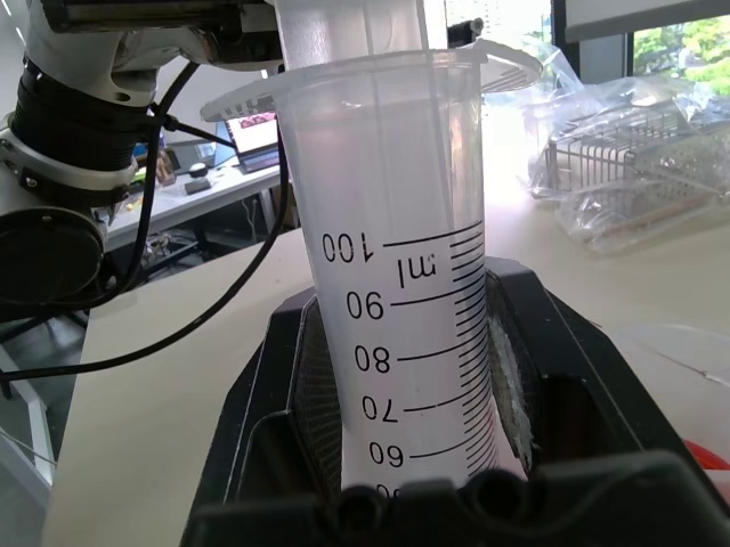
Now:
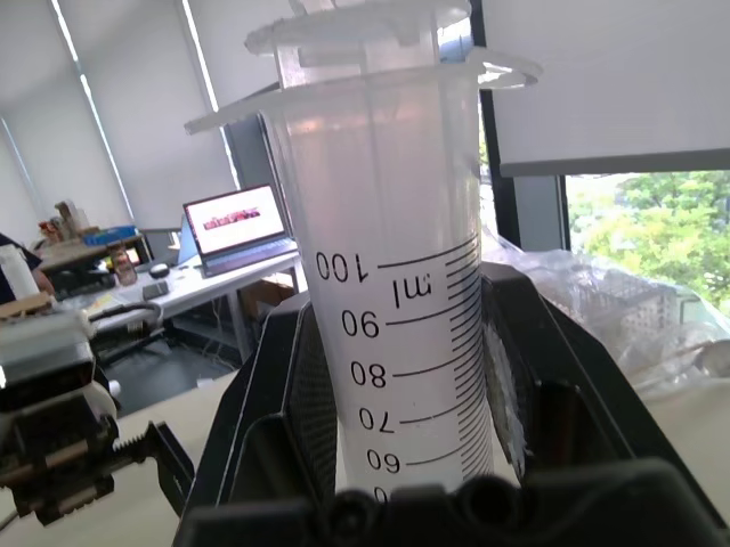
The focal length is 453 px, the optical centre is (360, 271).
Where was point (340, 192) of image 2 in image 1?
moved
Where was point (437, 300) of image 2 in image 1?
moved
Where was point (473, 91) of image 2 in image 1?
on the gripper
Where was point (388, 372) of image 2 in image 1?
moved
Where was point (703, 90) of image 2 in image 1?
out of view
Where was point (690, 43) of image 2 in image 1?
out of view
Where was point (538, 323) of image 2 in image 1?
on the gripper
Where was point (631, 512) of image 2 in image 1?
on the gripper
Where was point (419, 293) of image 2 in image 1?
moved
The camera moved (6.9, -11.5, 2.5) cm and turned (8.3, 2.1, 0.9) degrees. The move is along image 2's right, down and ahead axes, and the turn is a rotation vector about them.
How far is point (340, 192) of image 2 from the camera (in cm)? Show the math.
Match in image 1: it moved, so can't triangulate
Depth ≈ 6.8 cm
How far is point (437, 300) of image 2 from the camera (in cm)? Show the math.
Match in image 1: it moved, so can't triangulate
Depth ≈ 7.3 cm
